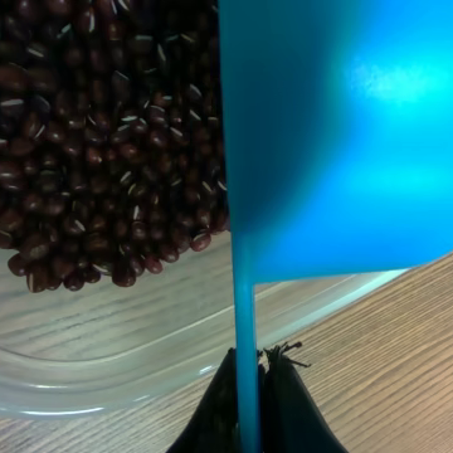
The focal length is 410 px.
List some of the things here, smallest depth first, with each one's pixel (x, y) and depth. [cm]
- dark red bean: [34, 247]; 10.8 cm
- dark red bean: [19, 267]; 10.9 cm
- dark red bean: [38, 279]; 11.0 cm
- dark red bean: [74, 282]; 11.9 cm
- dark red bean: [122, 274]; 12.5 cm
- dark red bean: [201, 240]; 13.4 cm

